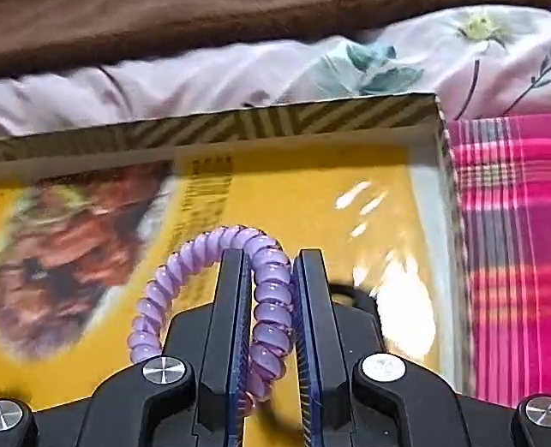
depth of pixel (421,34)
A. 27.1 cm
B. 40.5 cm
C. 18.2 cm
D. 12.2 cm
B
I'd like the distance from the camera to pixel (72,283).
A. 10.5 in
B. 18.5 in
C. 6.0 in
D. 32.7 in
A
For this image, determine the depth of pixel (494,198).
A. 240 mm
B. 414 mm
A
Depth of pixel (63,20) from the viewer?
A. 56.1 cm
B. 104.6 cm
A
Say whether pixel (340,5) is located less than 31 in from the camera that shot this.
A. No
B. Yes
B
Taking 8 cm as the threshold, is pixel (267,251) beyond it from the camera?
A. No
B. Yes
B
